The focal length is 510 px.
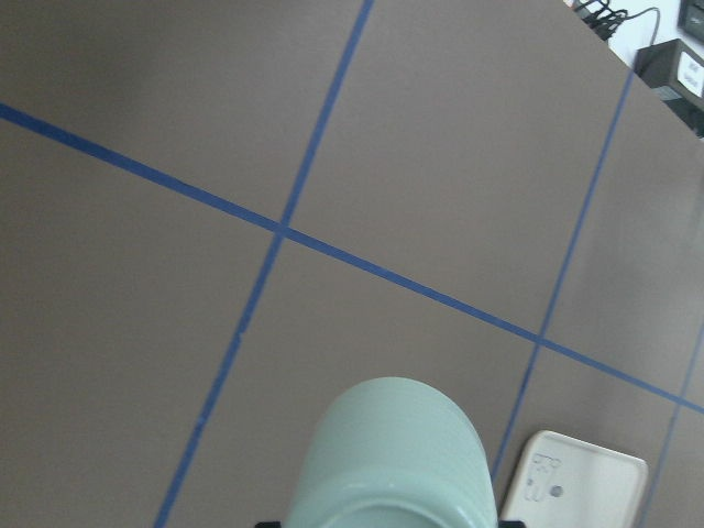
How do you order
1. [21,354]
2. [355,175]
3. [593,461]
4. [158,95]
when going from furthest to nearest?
[593,461] > [355,175] > [158,95] > [21,354]

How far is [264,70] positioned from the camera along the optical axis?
0.477m

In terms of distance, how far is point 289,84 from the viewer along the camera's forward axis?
495 millimetres

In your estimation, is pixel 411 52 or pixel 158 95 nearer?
pixel 158 95

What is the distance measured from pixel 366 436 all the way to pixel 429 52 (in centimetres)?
51.4

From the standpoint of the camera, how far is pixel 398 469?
142mm

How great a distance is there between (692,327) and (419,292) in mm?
631

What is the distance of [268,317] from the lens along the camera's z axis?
50.4cm

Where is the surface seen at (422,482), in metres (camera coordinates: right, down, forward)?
(0.019, 0.059, 0.140)

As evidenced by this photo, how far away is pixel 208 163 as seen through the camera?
0.456 meters

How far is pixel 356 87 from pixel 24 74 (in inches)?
11.45

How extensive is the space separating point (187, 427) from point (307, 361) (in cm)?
13.1

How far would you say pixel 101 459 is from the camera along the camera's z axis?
436 mm

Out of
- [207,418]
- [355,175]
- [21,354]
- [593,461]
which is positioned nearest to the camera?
[21,354]

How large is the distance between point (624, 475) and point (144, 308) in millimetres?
757

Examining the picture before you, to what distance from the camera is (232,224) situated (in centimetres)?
47.5

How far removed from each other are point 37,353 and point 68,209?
117 mm

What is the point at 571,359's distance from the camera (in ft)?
2.431

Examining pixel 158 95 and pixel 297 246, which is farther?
pixel 297 246

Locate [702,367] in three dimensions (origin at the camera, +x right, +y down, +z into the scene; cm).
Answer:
(63.5, 18.5, 92.1)

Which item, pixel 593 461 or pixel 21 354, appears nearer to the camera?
pixel 21 354

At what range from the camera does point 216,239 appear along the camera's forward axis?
0.468 m

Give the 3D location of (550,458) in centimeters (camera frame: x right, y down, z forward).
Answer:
(27.0, 26.1, 69.4)
